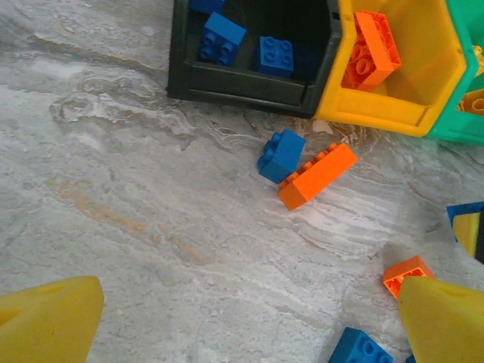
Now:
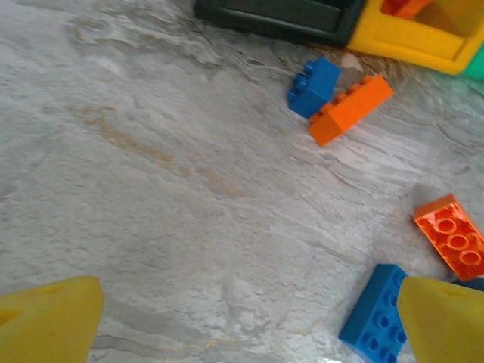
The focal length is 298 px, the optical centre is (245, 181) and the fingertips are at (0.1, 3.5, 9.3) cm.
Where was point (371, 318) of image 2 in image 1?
out of view
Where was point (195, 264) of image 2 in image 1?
[161, 332]
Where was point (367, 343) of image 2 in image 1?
out of view
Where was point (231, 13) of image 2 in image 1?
[201, 93]
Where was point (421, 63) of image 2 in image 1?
[386, 129]
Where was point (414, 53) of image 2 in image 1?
[378, 120]
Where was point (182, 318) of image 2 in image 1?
out of view
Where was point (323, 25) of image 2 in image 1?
[288, 100]
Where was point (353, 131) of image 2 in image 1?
[323, 194]
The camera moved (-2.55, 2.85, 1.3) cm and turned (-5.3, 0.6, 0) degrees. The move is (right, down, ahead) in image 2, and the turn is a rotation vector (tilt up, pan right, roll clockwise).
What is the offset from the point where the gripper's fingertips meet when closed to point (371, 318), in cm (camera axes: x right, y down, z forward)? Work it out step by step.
In image 1: out of view, so can't triangulate
Depth ≈ 19.6 cm
Right of the camera = (x - centre x) · depth / focal length = (371 - 245) · 19.6 / 298 = 8.3 cm
Down from the camera = (y - centre y) · depth / focal length = (318 - 181) · 19.6 / 298 = 9.0 cm
From the fingertips = (right, down, depth) - fingertips = (8.3, 9.0, 19.6) - (0.1, 3.5, 9.3) = (8.2, 5.5, 10.3) cm
Between the fingers? no
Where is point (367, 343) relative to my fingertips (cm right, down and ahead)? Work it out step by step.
In image 1: out of view, so can't triangulate
Depth ≈ 19.0 cm
Right of the camera ≈ 7.9 cm
Down from the camera ≈ 10.5 cm
From the fingertips = (right, down, depth) - fingertips = (7.9, 10.5, 19.0) - (0.1, 3.5, 9.3) = (7.8, 7.0, 9.7) cm
Between the fingers? no
